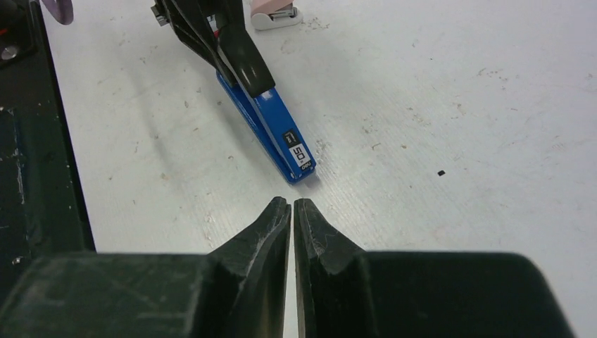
Estimate how far from the lens the spot at x=156, y=251 is.
1) 44.5 cm
2) 31.5 cm
2
Tell me the distance between the camera and the spot at x=146, y=169.
1) 59.9 cm
2) 169.2 cm
3) 100.7 cm
4) 35.6 cm
4
So how much further back is the spot at x=96, y=94 than the spot at x=254, y=213, then?
1) 28.9 cm
2) 46.6 cm
3) 17.9 cm
4) 11.1 cm
4
Measure how far the spot at x=141, y=191 and the spot at x=156, y=251 are from each other.
1) 7.4 cm
2) 35.2 cm
3) 16.2 cm
4) 3.4 cm
1
How far off is the spot at x=120, y=20 from whoever took this picture?
1) 47.2 cm
2) 99.7 cm
3) 32.5 cm
4) 68.6 cm
1
